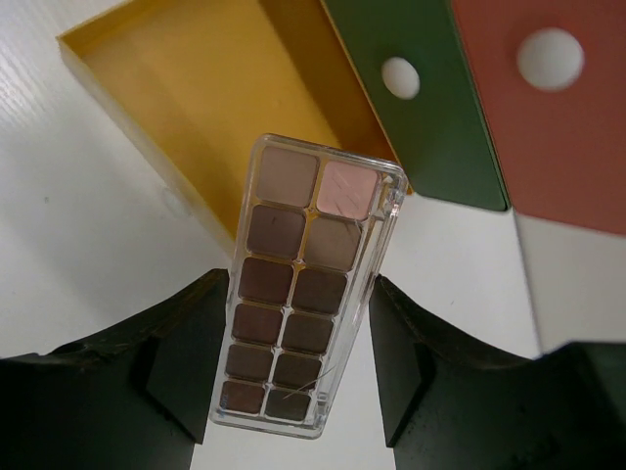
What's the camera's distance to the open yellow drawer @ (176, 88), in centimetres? The camera is 24.1 centimetres from the open yellow drawer @ (176, 88).
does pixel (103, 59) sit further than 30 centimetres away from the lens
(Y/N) N.
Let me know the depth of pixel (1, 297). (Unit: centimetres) I'd estimate 21.4 centimetres.
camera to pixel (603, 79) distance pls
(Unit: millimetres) I'd say 136 millimetres.
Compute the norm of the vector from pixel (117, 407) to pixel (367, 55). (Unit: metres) Around 0.202 metres.
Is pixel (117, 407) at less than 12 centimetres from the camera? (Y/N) Y.
